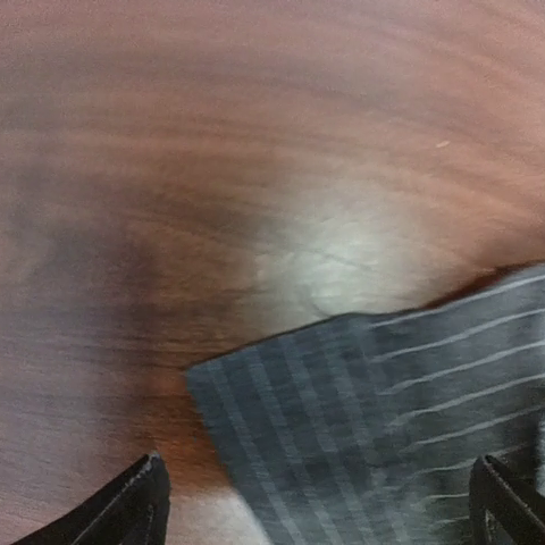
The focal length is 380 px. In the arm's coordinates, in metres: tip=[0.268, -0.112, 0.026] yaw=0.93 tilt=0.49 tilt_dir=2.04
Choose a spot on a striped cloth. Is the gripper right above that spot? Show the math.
Striped cloth: pixel (349, 422)
Going straight down, the gripper lands at: (305, 455)
Error right in the picture ≈ 0.014 m
Error up in the picture ≈ 0.010 m
Picture right, in the arm's axes = (cos(yaw), sin(yaw)) = (cos(0.93), sin(0.93)) = (0.598, 0.802)
Picture up, in the arm's axes = (-sin(yaw), cos(yaw)) = (-0.802, 0.598)
Move = error right × picture right + error up × picture up = 0.014 × (0.598, 0.802) + 0.010 × (-0.802, 0.598) = (0.000, 0.017) m
New position = tip + move = (0.268, -0.112) + (0.000, 0.017) = (0.268, -0.095) m
Length of the move = √(0.000² + 0.017²) = 0.017 m
Lined up (within 0.02 m)? 0.017 < 0.02, so yes
